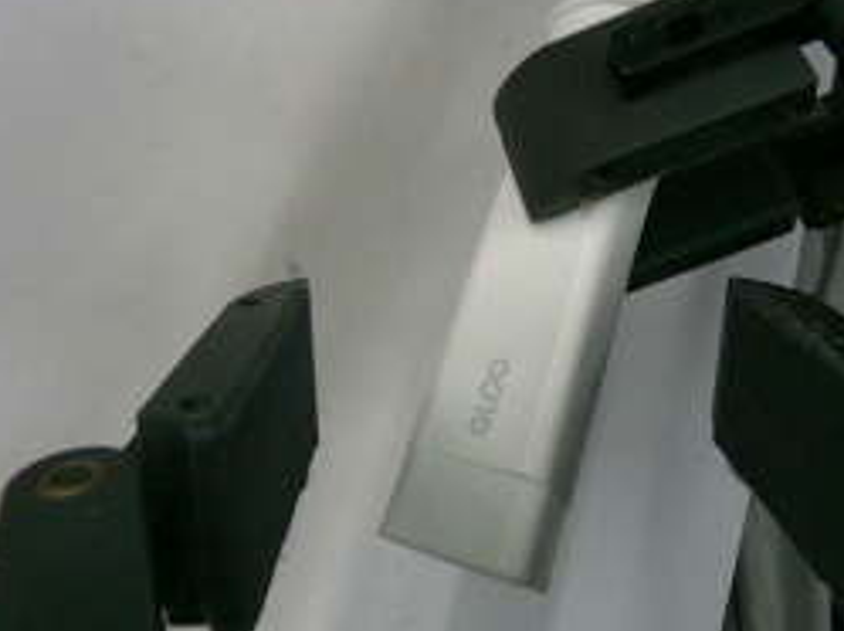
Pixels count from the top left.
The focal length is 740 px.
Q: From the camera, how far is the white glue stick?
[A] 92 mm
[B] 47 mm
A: [A] 92 mm
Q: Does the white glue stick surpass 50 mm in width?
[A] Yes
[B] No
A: [B] No
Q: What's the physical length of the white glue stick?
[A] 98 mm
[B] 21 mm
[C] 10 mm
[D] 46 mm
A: [D] 46 mm
